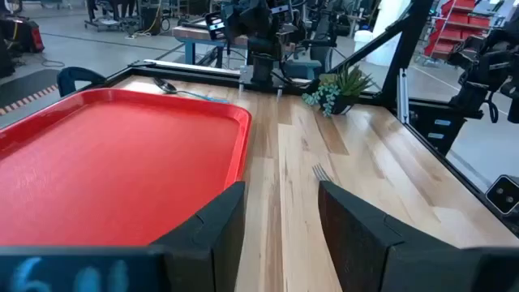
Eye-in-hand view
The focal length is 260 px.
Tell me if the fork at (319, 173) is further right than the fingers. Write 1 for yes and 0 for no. 1
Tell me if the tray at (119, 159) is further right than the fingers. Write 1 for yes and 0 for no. 0
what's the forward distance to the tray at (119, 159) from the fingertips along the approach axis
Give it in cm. Looks like 26.7cm.
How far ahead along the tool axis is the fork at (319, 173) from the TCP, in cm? Looks like 29.3cm.
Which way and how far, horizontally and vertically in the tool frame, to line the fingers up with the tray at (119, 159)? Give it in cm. The gripper should go 22.5cm to the left and 9.5cm down.
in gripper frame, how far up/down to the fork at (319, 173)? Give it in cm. The up/down offset of the fork at (319, 173) from the tool axis, in the gripper frame, is 12.9cm down.
